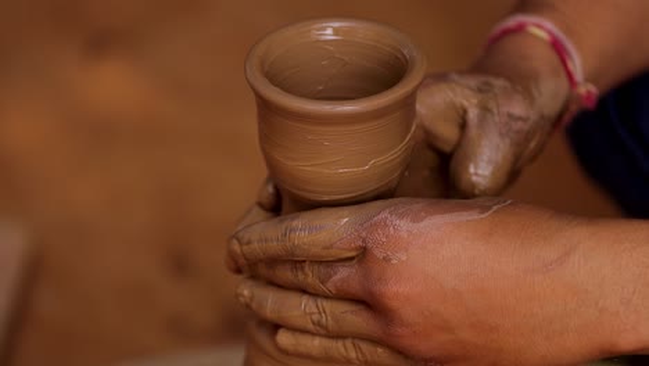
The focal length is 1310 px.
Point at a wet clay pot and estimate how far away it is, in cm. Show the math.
Pixel: (334, 108)
Endpoints: (329, 204), (341, 20)
Apparent span = sqrt((341 - 329)^2 + (204 - 20)^2) = 184 px
True span: about 8.6 cm
Distance from the camera = focal length * true span / apparent span = 1310 * 8.6 / 184 = 61.2 cm
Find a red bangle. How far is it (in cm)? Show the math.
Pixel: (560, 51)
Endpoints: (513, 15), (596, 104)
Apparent span = sqrt((596 - 513)^2 + (104 - 15)^2) = 122 px
True span: about 7.0 cm
Distance from the camera = focal length * true span / apparent span = 1310 * 7.0 / 122 = 75.2 cm
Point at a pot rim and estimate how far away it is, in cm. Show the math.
Pixel: (334, 104)
Endpoints: (246, 74), (425, 67)
Apparent span = sqrt((425 - 246)^2 + (74 - 67)^2) = 179 px
True span: about 8.0 cm
Distance from the camera = focal length * true span / apparent span = 1310 * 8.0 / 179 = 58.5 cm
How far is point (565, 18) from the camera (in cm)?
76.0
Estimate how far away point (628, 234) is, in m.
0.596
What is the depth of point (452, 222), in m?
0.598
